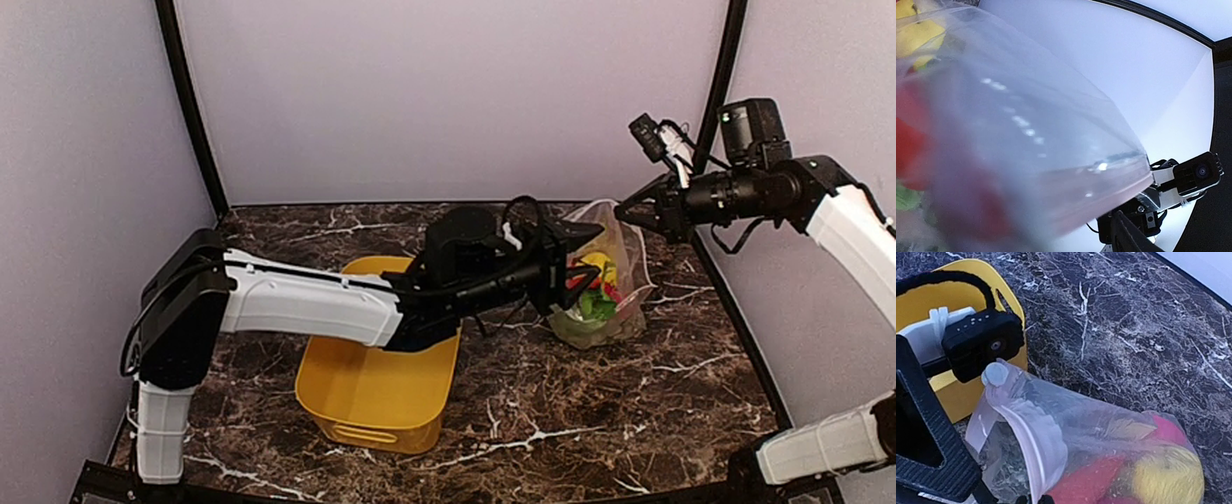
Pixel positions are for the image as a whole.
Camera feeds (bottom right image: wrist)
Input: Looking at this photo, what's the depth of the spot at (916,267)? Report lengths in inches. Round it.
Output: 25 inches
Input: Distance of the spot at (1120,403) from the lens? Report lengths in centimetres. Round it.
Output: 44 centimetres
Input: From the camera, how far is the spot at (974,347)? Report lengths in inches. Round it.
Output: 7 inches
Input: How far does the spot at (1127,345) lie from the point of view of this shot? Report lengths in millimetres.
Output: 486 millimetres
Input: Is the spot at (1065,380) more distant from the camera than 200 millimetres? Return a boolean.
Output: true
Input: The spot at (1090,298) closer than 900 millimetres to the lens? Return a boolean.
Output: true
